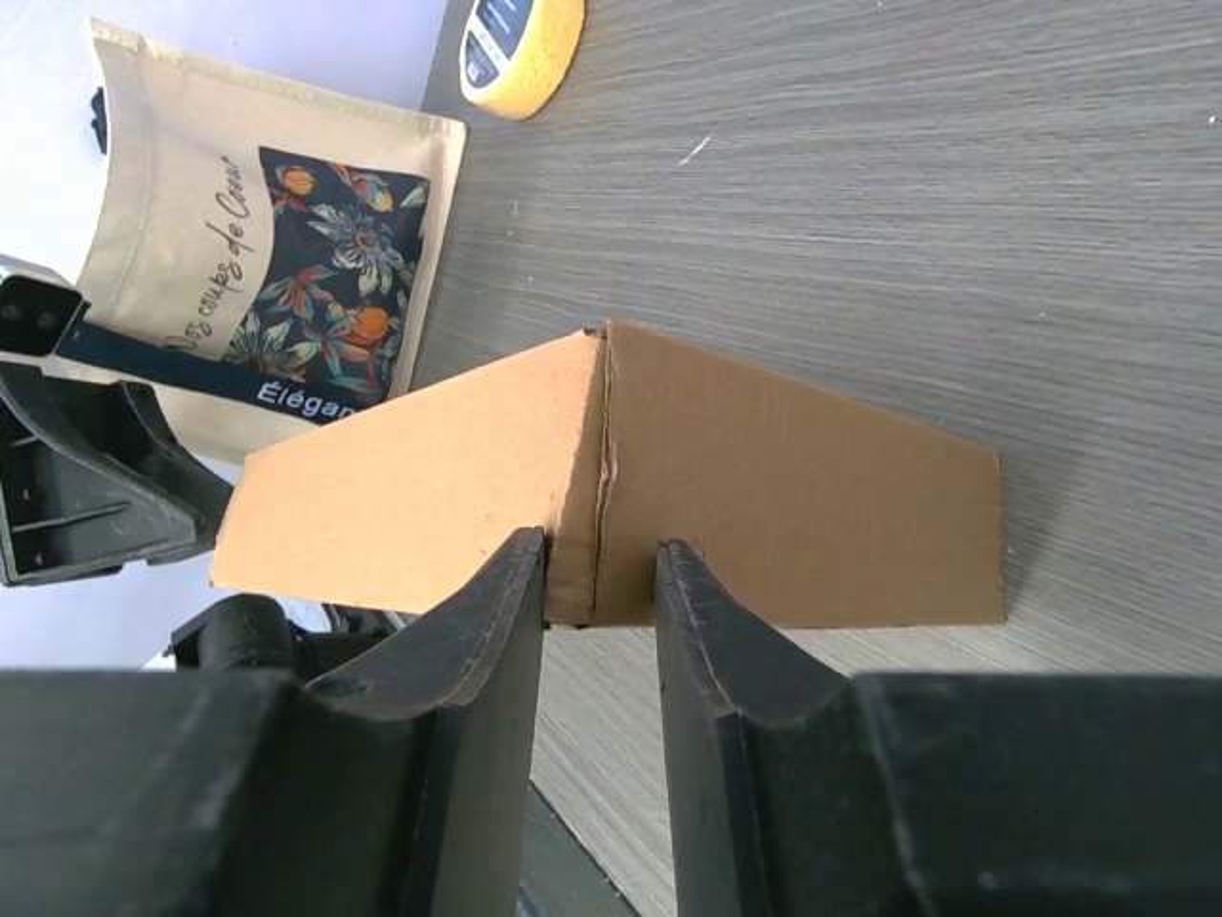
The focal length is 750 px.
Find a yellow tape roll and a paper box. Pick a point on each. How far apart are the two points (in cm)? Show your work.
Yellow tape roll: at (520, 42), depth ≈ 49.5 cm
Paper box: at (837, 514), depth ≈ 18.7 cm
Offset in the image plane ≈ 31.4 cm
Depth offset = 49.5 − 18.7 = 30.8 cm
Distance = √(offset in the image plane² + depth offset²) = √(31.4² + 30.8²) = 44.0 cm
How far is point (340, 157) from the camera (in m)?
0.582
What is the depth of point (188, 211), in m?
0.481
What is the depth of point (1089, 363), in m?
0.242
